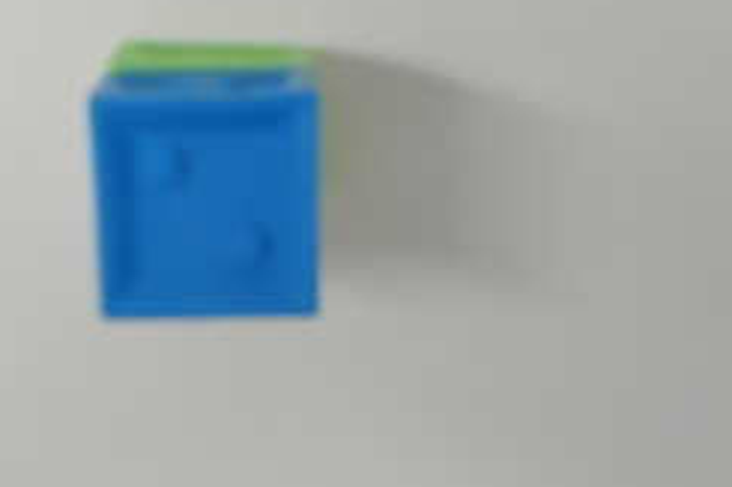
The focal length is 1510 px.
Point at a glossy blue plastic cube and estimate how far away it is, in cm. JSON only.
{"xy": [201, 156], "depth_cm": 35.7}
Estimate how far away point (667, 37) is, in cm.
44.7
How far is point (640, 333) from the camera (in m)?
0.471
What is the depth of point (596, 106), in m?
0.452
